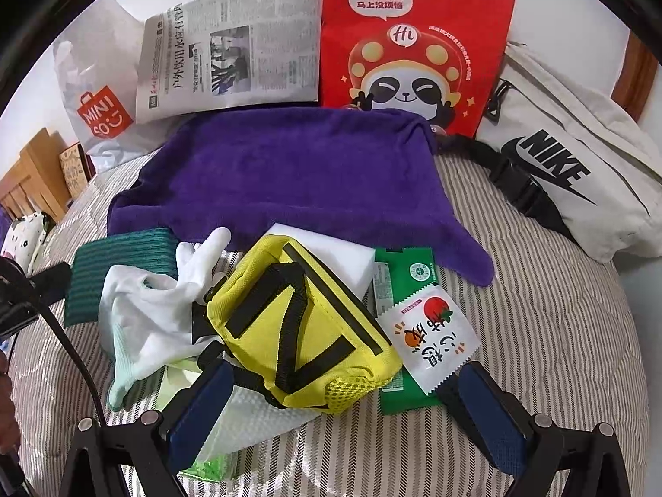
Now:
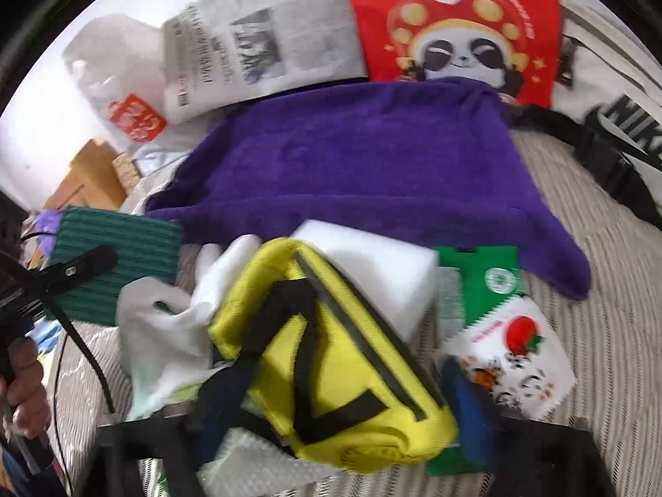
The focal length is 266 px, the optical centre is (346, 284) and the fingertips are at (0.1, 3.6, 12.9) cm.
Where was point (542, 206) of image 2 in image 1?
[453, 218]
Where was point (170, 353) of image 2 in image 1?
[158, 328]
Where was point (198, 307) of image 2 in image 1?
[186, 285]
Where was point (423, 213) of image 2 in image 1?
[362, 221]
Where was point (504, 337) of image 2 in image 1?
[425, 310]
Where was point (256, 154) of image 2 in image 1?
[217, 162]
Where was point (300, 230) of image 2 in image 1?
[271, 230]
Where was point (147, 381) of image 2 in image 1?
[130, 351]
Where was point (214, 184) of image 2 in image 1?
[179, 187]
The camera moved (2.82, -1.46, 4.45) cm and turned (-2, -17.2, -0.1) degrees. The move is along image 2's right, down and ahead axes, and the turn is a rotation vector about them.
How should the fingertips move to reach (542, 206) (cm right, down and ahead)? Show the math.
Match in image 1: (453, 218)
Lens distortion: too large to triangulate
Estimated depth ≈ 11.2 cm
Right of the camera ≈ 10.8 cm
Down from the camera ≈ -4.3 cm
Offset = (right, down, depth) - fingertips = (10.8, -4.3, 11.2) - (0.1, 3.6, 12.9) = (10.7, -7.9, -1.7) cm
Between the fingers? no
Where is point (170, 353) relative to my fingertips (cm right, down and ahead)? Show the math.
Match in image 1: (158, 328)
Lens distortion: large, but it has little effect on this depth
Corrected for the turn = (158, 328) rotated by (2, 17.2, 0.1) degrees = (260, 313)
Disparity in x = 260 - 170 = 90 px
Pixels from centre = 260 - 346 = -86 px
Depth = (focal length · move right - pixels from centre · move ahead) / disparity = (266 · 2.82 - (-86) · 4.45) / 90 = (750.12 - (-382.7)) / 90 = 1132.82 / 90 = 12.6 cm
Right of the camera ≈ -10.2 cm
Down from the camera ≈ 4.0 cm
Offset = (right, down, depth) - fingertips = (-10.2, 4.0, 12.6) - (0.1, 3.6, 12.9) = (-10.3, 0.4, -0.3) cm
Between the fingers? no
